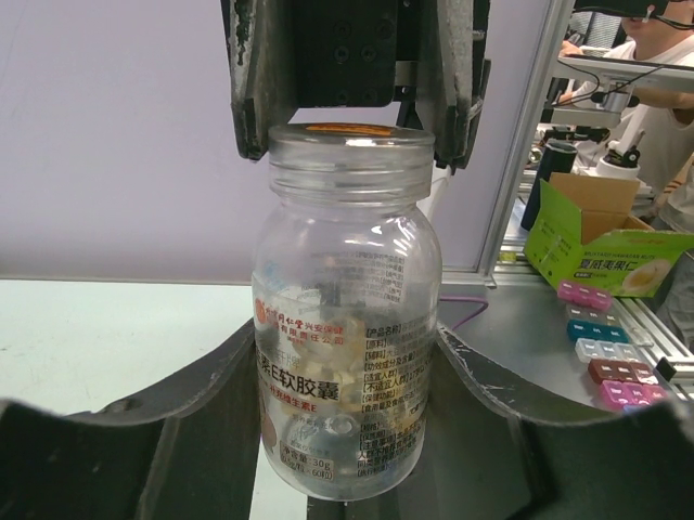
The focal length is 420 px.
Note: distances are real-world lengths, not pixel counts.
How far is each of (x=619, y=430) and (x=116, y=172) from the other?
831 millimetres

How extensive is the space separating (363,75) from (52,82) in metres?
0.699

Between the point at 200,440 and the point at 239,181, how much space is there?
0.716 metres

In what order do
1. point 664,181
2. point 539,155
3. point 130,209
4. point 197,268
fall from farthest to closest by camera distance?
point 664,181, point 539,155, point 197,268, point 130,209

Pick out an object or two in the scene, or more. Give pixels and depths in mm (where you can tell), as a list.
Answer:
- dark red pill box [616, 372]: 648 mm
- clear bottle [347, 282]

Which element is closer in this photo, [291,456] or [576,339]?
[291,456]

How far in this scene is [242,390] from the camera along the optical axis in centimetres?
10.9

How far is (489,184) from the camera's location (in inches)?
31.39

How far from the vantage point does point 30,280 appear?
0.773 m

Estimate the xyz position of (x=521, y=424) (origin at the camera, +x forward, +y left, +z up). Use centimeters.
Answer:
(6.2, -2.5, -2.4)

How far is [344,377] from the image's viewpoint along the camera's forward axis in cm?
10.9

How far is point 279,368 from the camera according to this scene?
0.374 feet

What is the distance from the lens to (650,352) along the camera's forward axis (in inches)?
28.40

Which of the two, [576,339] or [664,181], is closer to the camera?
[576,339]

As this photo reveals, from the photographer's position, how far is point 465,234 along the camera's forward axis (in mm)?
851

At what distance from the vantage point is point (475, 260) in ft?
2.908

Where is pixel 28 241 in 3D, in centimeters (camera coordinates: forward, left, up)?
(78.6, 60.4, 4.2)

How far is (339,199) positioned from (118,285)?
80.5 cm
